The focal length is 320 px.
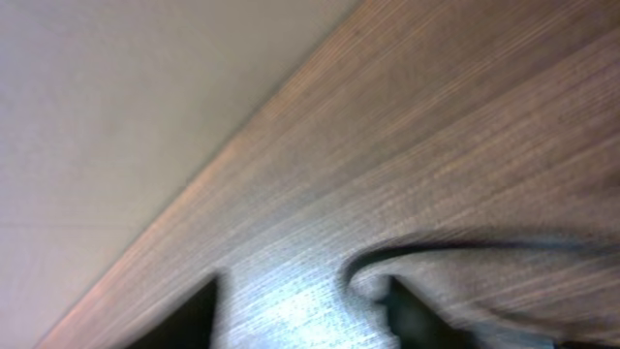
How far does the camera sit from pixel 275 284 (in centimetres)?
26.1

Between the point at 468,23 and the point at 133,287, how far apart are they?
0.466 meters

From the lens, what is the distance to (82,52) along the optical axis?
0.685ft

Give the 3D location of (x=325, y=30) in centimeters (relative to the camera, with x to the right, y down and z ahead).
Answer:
(1.6, -12.0, 26.1)

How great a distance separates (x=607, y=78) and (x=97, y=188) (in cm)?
40.8

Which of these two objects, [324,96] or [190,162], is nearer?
[324,96]

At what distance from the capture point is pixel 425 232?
0.192 meters

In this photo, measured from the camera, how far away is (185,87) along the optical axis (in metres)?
0.261

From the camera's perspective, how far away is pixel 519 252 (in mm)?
161

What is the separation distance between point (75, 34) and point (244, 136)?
0.503 feet

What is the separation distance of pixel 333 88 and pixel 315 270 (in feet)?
0.471

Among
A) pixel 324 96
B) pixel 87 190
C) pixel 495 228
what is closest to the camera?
pixel 495 228

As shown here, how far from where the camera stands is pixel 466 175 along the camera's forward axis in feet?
0.599

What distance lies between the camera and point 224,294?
3.33 inches

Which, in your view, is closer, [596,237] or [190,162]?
[596,237]

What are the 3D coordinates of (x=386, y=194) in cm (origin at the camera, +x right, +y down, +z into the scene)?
(5.3, 1.4, 21.2)

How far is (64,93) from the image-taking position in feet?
0.745
